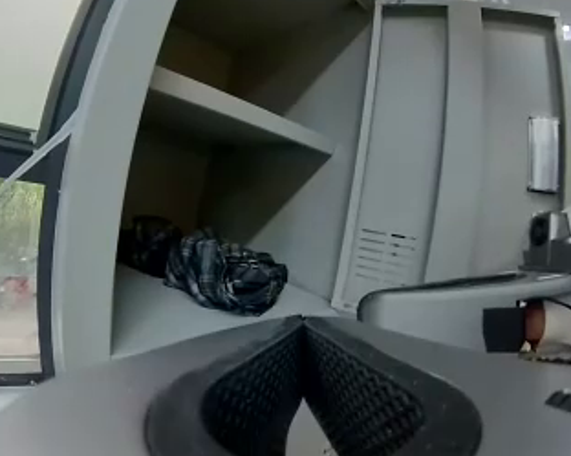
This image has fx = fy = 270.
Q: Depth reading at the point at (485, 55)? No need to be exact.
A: 26 centimeters.
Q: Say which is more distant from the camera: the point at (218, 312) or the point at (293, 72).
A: The point at (293, 72).
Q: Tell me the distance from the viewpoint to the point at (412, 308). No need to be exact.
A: 12 centimeters.
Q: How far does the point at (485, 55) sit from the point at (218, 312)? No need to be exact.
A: 44 centimeters.
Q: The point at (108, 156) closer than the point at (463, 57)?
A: Yes.
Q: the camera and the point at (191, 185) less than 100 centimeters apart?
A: Yes.
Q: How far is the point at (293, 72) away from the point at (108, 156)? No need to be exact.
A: 40 centimeters.
